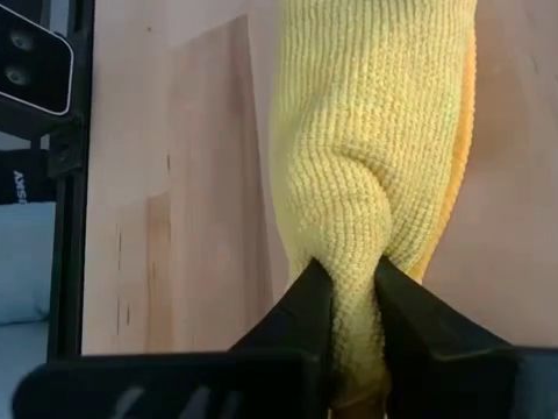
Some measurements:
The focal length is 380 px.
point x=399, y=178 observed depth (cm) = 11
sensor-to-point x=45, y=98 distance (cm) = 18
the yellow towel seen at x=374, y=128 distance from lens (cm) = 11
